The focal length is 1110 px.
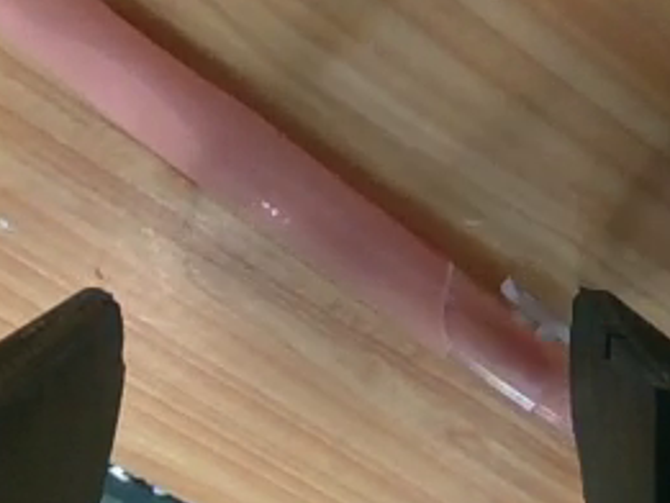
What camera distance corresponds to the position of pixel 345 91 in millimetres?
139

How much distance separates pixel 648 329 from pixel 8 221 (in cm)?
9.5

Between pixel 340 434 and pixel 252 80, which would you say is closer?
pixel 252 80

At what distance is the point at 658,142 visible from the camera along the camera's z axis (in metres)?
0.134

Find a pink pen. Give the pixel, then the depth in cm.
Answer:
(196, 139), 14.4 cm

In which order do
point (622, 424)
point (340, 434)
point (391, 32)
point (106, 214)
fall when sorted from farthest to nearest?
1. point (340, 434)
2. point (106, 214)
3. point (391, 32)
4. point (622, 424)

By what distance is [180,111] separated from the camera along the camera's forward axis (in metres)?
0.142

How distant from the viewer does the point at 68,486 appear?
4.84 inches

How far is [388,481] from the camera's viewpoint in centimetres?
19.1

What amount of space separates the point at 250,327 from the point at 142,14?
55 mm

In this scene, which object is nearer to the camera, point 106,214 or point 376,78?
point 376,78

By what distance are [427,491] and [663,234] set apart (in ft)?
0.229

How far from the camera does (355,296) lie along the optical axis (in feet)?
0.526

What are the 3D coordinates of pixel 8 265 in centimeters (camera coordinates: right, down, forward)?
(-5.0, 0.2, 17.4)

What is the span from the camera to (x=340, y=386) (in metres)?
0.177

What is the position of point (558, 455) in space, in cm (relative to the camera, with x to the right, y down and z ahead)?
(3.6, 3.3, 17.8)

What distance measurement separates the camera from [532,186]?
14.3 centimetres

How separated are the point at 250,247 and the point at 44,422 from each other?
0.052 metres
